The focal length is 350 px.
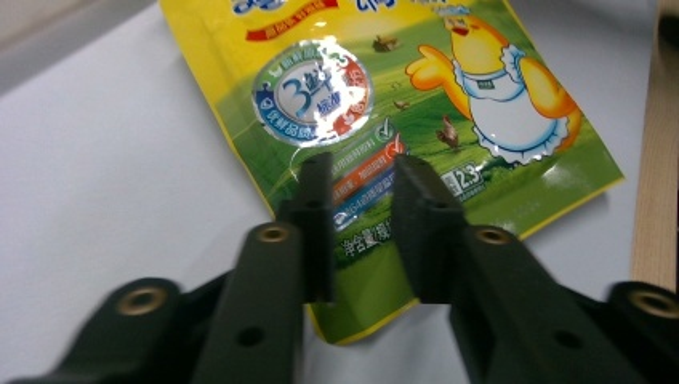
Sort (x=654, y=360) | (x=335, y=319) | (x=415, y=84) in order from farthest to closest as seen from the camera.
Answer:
1. (x=415, y=84)
2. (x=335, y=319)
3. (x=654, y=360)

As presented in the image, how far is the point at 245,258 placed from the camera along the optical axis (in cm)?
6.8

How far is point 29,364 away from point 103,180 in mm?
58

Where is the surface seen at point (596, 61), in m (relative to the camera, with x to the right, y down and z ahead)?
(0.148, -0.074, 0.197)

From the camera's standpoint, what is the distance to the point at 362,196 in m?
0.104

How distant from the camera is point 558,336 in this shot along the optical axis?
52mm

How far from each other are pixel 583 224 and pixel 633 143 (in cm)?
6.4

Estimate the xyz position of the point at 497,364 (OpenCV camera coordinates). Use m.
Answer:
(0.026, 0.028, 0.056)

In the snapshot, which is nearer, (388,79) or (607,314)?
(607,314)

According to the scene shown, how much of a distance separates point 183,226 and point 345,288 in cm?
5.8

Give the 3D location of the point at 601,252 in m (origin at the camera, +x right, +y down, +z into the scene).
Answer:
(0.102, 0.024, 0.133)

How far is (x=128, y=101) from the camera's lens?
13.9cm

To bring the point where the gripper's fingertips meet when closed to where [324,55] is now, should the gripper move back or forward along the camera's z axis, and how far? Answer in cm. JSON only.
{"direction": "forward", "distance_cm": 2.1}

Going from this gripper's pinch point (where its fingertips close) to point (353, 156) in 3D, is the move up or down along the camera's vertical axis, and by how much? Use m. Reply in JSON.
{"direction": "up", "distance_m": 0.018}

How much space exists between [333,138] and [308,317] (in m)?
0.055

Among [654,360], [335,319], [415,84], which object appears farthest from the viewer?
[415,84]

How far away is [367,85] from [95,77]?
113 mm

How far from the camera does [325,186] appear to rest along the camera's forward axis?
0.289 ft

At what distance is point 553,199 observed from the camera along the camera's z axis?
4.74 inches

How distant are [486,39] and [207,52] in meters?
0.115

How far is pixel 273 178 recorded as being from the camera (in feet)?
0.388

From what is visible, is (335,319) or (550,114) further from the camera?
(550,114)

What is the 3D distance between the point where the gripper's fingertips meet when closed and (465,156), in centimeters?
4.0

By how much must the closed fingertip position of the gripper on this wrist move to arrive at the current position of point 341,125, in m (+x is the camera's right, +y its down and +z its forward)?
(-0.009, -0.028, 0.002)

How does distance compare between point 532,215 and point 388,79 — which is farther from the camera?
point 388,79

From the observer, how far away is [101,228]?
111 mm

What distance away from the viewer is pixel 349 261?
0.323 ft
